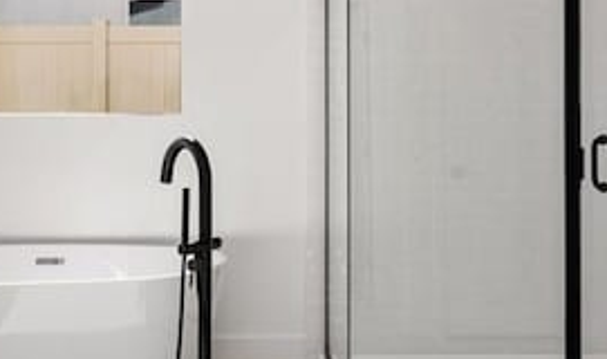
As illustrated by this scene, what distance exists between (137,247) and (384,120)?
140 cm

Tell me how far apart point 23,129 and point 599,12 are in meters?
2.39

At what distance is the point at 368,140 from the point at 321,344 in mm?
1309

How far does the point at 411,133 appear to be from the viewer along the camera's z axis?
85.9 inches

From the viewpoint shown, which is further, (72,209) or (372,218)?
(72,209)

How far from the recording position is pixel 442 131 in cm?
219

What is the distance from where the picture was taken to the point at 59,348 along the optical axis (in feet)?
7.34

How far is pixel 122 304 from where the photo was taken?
2275mm

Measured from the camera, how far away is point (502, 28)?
7.10 ft

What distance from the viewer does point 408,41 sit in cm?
217

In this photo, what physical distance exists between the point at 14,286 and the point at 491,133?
1550mm

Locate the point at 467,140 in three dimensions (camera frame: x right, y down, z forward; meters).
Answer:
(0.50, -0.12, 2.19)

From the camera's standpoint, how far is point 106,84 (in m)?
3.28

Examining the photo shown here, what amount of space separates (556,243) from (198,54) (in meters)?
1.76

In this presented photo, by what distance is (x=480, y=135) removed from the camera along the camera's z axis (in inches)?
85.9

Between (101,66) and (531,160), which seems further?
(101,66)

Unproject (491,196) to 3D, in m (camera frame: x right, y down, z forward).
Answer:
(0.59, 0.05, 2.23)

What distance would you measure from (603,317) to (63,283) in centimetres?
165

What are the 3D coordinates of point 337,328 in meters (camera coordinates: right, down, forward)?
(0.13, 0.57, 2.77)

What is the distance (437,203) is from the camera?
225cm

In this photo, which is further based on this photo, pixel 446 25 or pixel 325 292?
pixel 325 292
